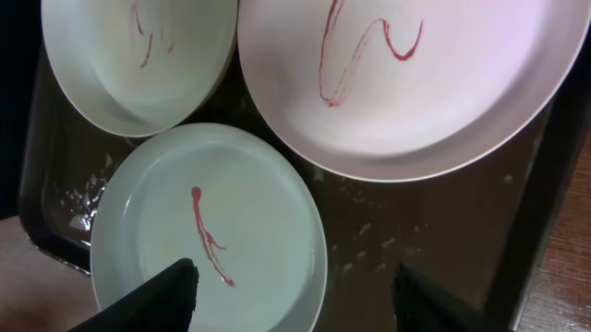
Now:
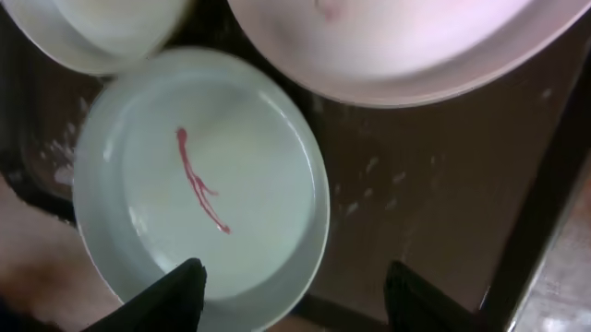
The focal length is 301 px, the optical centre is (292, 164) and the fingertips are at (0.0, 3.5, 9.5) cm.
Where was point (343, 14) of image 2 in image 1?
[344, 103]
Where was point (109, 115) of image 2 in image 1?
[133, 172]
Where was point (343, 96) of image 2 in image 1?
[340, 170]
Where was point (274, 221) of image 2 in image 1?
[276, 276]
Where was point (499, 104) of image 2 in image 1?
[471, 184]
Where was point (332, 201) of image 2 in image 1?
[330, 260]
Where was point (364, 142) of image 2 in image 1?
[358, 209]
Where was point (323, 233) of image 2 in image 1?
[321, 290]
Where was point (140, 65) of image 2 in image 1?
[168, 132]
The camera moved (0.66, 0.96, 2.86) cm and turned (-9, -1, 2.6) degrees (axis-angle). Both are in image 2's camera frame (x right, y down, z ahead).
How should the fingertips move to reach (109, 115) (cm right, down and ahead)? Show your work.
In image 1: (133, 172)
Lens distortion: small
Corrected for the turn = (133, 172) rotated by (9, 1, -2.6) degrees = (138, 132)
Parallax in x = 138 − 109 = 29 px
Pixels from centre = 138 − 292 = -154 px
Depth = (focal length × move right − pixels from centre × move ahead) / parallax = (301 × 0.66 − (-154) × 2.86) / 29 = (198.66 − (-440.44)) / 29 = 639.1 / 29 = 22.0 cm
Right of the camera ≈ -13.6 cm
Down from the camera ≈ -3.6 cm
Offset = (right, down, depth) − fingertips = (-13.6, -3.6, 22.0) − (0.0, 3.5, 9.5) = (-13.6, -7.1, 12.5) cm
Between the fingers? no
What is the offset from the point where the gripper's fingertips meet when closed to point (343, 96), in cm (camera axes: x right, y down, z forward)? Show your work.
In image 1: (340, 170)
Lens distortion: small
Corrected for the turn = (340, 170) rotated by (9, 1, -2.6) degrees = (345, 120)
Parallax in y = 120 − 96 = 24 px
Pixels from centre = 120 − 164 = -44 px
Depth = (focal length × move down − pixels from centre × move ahead) / parallax = (301 × 0.96 − (-44) × 2.86) / 24 = (288.96 − (-125.84)) / 24 = 414.8 / 24 = 17.3 cm
Right of the camera = (x − centre x) × depth / focal length = (343 − 292) × 17.3 / 301 = 2.9 cm
Down from the camera = (y − centre y) × depth / focal length = (96 − 164) × 17.3 / 301 = -3.9 cm
Offset = (right, down, depth) − fingertips = (2.9, -3.9, 17.3) − (0.0, 3.5, 9.5) = (2.9, -7.4, 7.8) cm
Between the fingers? no
